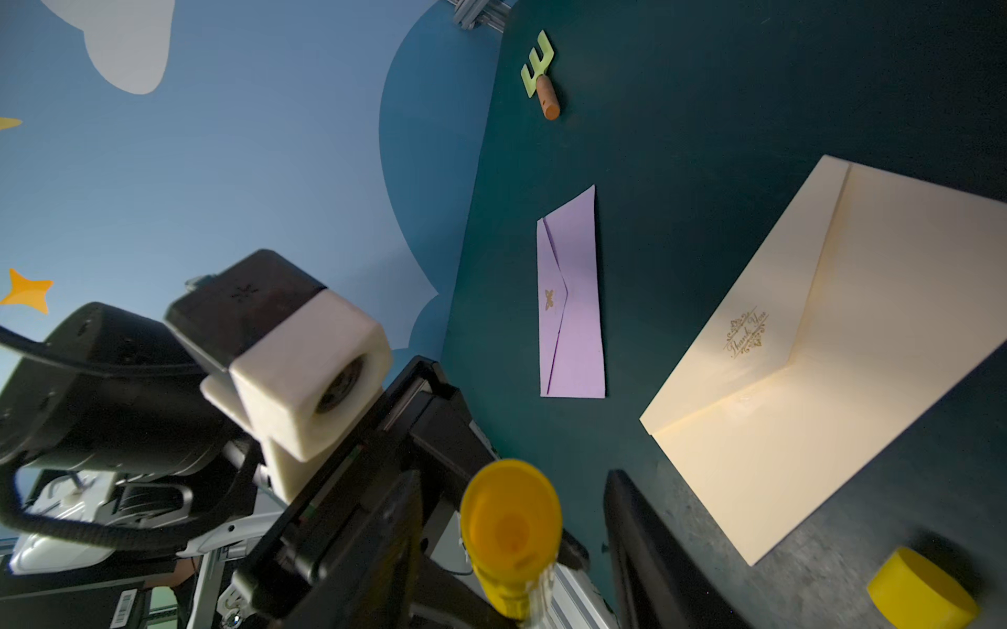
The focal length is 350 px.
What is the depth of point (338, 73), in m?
0.609
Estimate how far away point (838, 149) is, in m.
0.216
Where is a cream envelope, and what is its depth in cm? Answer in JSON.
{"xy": [817, 380], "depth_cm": 20.8}
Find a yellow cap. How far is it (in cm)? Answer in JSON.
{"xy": [921, 593], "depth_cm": 15.3}
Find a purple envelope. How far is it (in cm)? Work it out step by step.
Location: (572, 305)
Endpoints: (567, 202), (573, 397)
Span in pixels = √((573 − 567)² + (397 − 202)²) = 195 px
Actual span ≈ 21.9 cm
Depth = focal length × actual span ÷ span in pixels = 350 × 21.9 ÷ 195 = 39.3 cm
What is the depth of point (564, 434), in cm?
39.0
